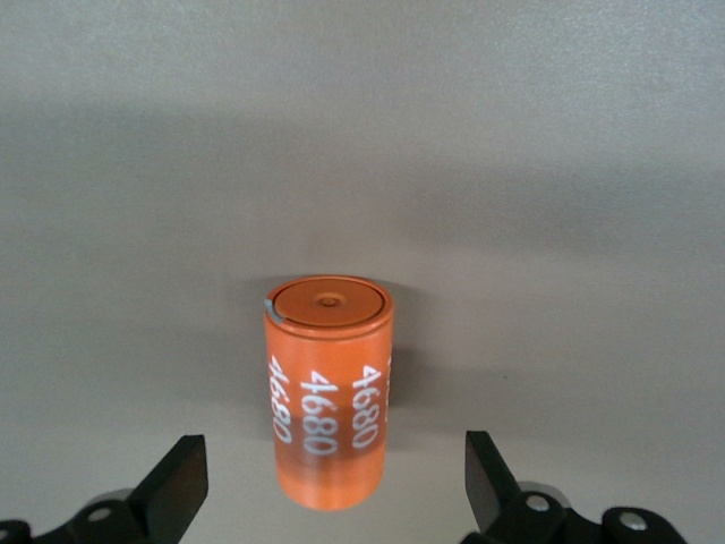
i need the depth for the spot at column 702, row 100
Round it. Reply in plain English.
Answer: The depth is 0.15 m.
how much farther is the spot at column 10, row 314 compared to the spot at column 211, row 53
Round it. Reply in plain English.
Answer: By about 0.04 m.
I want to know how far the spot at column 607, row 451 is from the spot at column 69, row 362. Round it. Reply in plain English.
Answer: Close to 0.25 m.
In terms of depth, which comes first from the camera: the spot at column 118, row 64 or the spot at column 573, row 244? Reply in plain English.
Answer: The spot at column 118, row 64, it seems.
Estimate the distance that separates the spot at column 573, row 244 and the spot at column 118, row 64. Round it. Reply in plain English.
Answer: About 0.17 m.
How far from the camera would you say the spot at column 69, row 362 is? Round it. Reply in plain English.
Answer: It's about 0.19 m away.
